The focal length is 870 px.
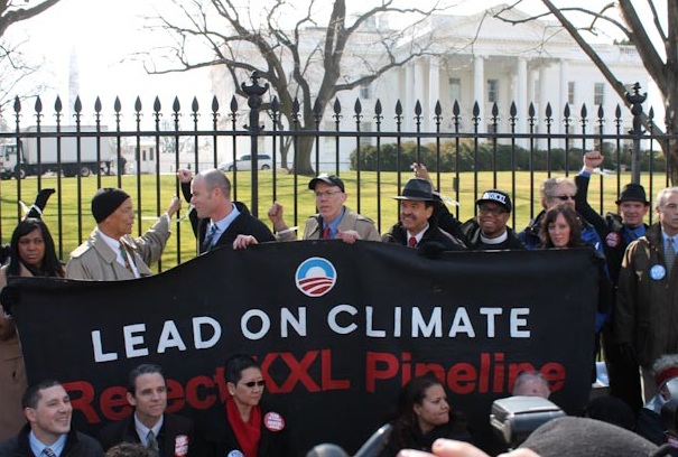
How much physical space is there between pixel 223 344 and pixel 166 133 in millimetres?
2079

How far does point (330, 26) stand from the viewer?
2617 centimetres

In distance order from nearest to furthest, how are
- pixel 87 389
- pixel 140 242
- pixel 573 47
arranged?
pixel 87 389 → pixel 140 242 → pixel 573 47

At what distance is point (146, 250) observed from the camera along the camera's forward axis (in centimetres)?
641

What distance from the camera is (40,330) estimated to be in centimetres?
525

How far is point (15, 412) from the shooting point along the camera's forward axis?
5406mm

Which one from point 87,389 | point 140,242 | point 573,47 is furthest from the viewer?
point 573,47

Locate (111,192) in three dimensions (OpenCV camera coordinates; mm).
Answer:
(-1504, -241, 5766)

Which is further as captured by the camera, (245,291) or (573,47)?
(573,47)

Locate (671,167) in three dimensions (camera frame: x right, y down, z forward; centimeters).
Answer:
(340, -62, 890)

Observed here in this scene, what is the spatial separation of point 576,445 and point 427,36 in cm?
4045

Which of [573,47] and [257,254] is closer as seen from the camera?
[257,254]

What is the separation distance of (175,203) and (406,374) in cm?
224

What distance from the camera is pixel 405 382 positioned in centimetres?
561

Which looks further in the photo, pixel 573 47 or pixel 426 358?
pixel 573 47

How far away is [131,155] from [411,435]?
65757 mm

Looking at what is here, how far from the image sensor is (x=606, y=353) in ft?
22.4

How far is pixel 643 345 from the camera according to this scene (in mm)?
6215

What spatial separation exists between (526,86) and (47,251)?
211 feet

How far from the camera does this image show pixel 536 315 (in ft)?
18.7

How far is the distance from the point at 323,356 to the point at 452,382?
0.86 m

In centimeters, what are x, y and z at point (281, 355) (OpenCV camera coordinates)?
(-36, 81, 556)

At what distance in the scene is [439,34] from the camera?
1672 inches
